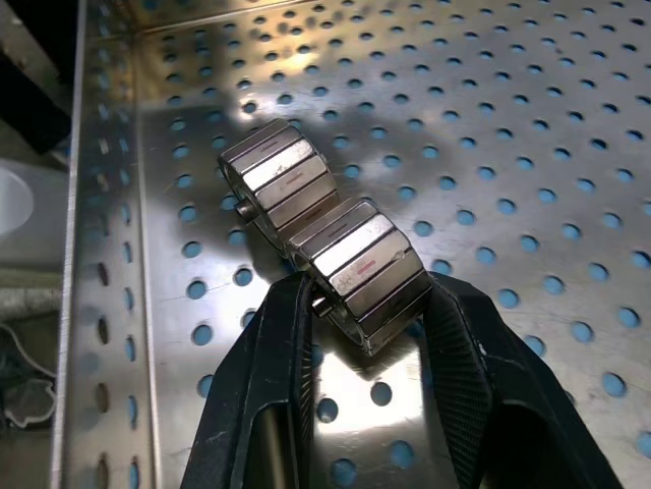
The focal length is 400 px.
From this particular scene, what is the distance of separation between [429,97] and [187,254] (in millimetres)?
108

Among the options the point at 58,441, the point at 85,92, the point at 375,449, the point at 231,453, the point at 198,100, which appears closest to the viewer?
the point at 231,453

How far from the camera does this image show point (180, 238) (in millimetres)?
128

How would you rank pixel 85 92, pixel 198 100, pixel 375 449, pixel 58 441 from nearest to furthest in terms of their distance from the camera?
pixel 58 441, pixel 375 449, pixel 85 92, pixel 198 100

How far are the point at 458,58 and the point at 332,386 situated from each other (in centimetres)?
14.1

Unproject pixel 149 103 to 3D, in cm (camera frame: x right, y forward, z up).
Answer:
(-7.0, 16.1, 5.9)

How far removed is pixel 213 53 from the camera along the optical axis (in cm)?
17.3

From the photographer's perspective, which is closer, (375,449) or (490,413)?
(490,413)

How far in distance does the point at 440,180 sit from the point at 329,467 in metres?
0.095

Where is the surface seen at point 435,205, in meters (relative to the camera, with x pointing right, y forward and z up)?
(0.038, 0.131, 0.014)

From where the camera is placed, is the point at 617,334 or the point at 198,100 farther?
the point at 198,100

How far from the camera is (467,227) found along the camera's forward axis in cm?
12.6

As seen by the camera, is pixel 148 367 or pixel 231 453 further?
pixel 148 367

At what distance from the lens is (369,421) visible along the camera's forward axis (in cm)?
10.0

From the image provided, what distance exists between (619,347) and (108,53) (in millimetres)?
193

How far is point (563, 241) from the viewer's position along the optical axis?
122mm

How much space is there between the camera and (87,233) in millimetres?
102

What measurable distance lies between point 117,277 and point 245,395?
0.064m

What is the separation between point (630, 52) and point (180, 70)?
189 mm

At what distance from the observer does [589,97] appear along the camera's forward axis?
0.498ft

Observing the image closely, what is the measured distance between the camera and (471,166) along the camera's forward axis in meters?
0.137

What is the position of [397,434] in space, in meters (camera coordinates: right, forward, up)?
(0.019, 0.098, -0.046)

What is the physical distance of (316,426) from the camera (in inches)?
3.95
